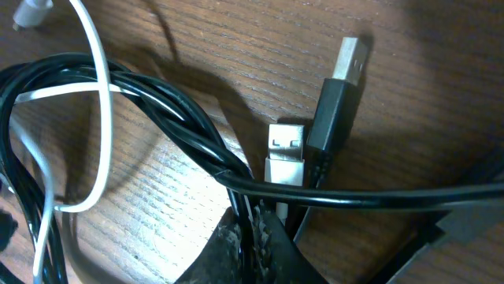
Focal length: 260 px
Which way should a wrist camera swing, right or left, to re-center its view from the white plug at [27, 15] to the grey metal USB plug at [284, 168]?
Right
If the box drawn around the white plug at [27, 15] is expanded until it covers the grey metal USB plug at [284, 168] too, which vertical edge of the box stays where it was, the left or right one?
Left
